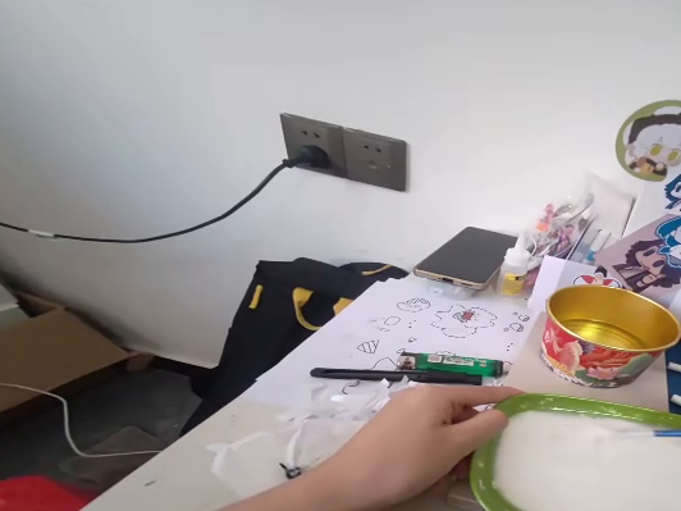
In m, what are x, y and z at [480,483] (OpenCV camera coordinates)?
(0.060, 0.157, 0.185)

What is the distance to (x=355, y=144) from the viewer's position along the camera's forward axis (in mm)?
642

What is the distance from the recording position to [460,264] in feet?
1.568

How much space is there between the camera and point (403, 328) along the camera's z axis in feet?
1.288

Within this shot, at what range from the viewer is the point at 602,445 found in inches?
7.65

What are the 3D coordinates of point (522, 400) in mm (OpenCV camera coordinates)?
(108, 125, 241)

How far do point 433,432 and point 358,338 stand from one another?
0.640 ft

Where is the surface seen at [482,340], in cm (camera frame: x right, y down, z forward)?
(11.7, 9.9, 36.2)

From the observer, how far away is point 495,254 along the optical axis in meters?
0.498

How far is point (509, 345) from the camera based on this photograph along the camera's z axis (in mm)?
351

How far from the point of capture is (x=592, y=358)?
0.783 ft

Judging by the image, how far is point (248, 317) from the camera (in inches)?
32.37

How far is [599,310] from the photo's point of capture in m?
0.293
